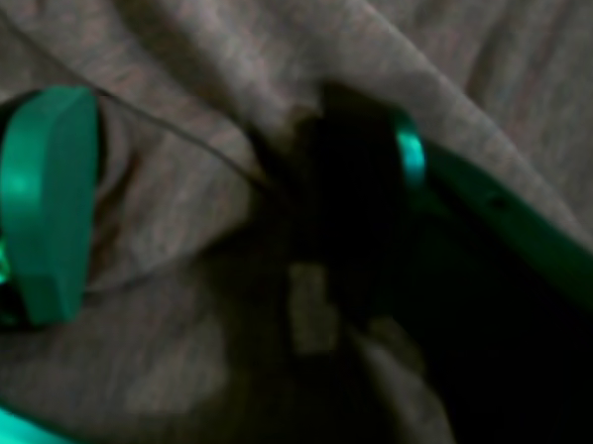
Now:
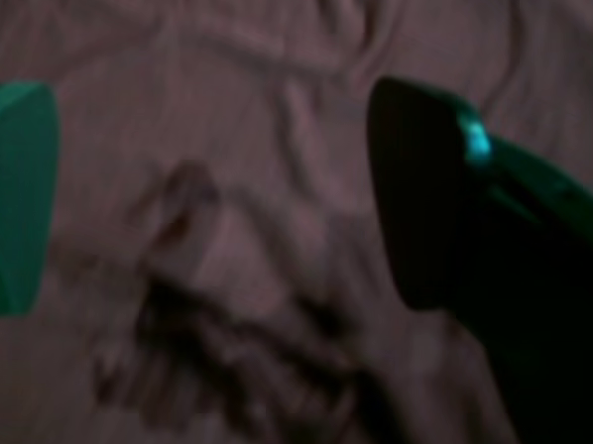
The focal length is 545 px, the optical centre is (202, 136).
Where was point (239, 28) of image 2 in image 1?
out of view
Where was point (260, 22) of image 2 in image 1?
out of view
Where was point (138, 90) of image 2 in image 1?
out of view
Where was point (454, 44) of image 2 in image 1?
out of view
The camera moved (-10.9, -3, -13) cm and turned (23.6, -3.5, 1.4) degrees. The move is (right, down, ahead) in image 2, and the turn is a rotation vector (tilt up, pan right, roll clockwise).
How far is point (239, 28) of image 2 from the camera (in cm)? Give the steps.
Match in image 1: out of view, so can't triangulate
Depth by eye ≈ 28.2 cm
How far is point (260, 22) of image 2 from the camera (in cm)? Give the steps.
Match in image 1: out of view, so can't triangulate
Depth by eye ≈ 28.3 cm
